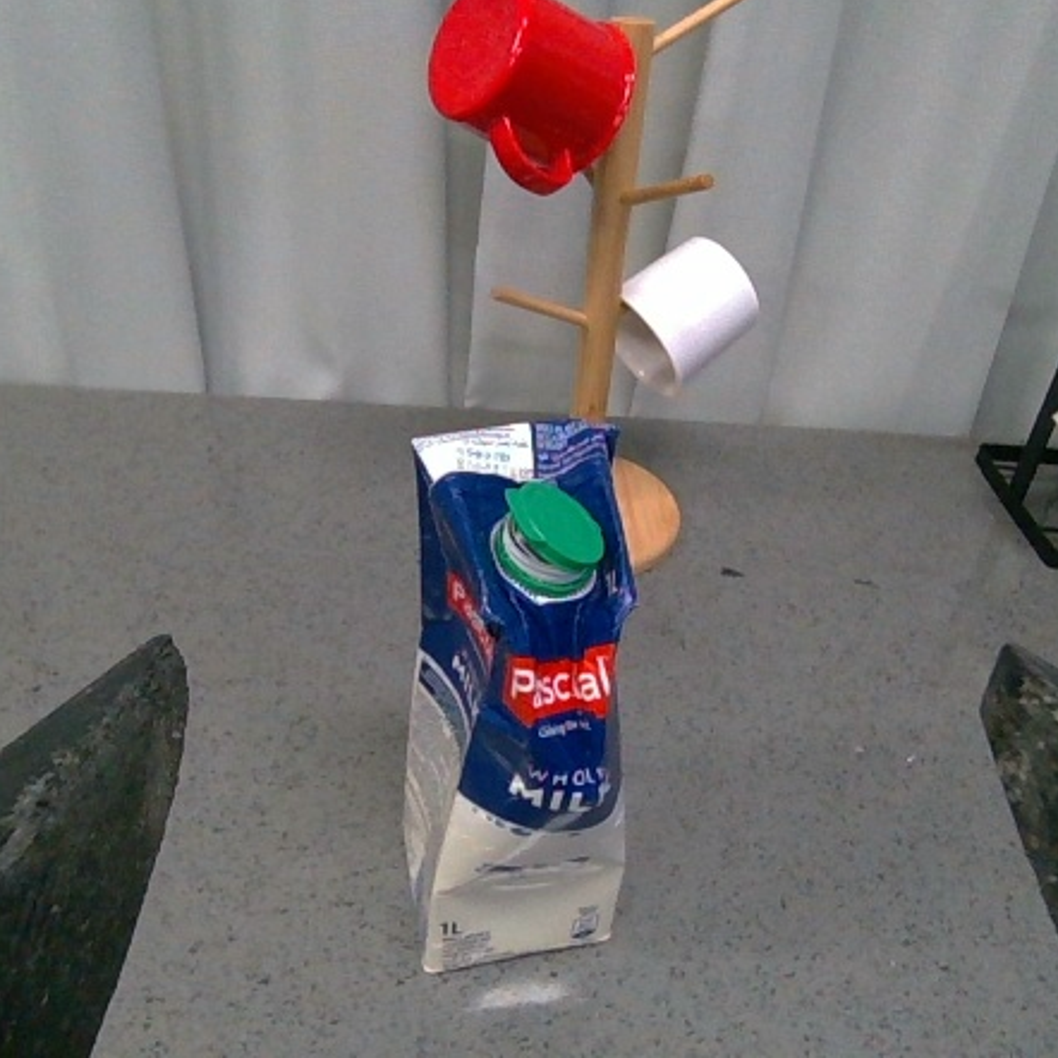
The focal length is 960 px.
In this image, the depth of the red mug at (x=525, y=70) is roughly 15.8 inches.
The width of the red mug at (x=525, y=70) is 3.5 inches.
